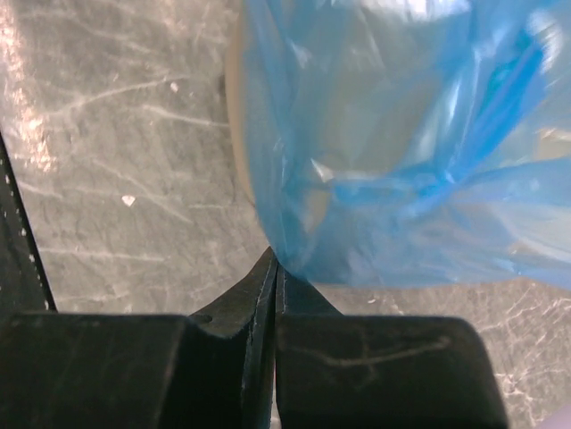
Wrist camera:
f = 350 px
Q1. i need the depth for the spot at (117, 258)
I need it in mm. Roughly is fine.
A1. Looking through the camera, the spot at (117, 258) is about 292 mm away.

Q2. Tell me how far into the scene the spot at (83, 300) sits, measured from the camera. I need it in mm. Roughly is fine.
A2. From where the picture was taken, the spot at (83, 300) is about 283 mm away.

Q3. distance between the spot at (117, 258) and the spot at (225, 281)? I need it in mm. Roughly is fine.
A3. In the real scene, the spot at (117, 258) and the spot at (225, 281) are separated by 94 mm, point to point.

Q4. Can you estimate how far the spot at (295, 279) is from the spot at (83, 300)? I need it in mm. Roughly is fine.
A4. Measured in 3D, the distance from the spot at (83, 300) to the spot at (295, 279) is 250 mm.

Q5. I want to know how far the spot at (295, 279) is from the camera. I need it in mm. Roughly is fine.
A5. In this image, the depth of the spot at (295, 279) is roughly 108 mm.

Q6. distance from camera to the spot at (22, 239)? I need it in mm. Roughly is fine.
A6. The image puts the spot at (22, 239) at a depth of 268 mm.

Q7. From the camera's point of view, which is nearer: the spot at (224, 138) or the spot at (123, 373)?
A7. Between the spot at (224, 138) and the spot at (123, 373), the lens is nearest to the spot at (123, 373).

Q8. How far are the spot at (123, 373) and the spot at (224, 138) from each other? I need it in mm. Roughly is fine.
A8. The distance of the spot at (123, 373) from the spot at (224, 138) is about 309 mm.

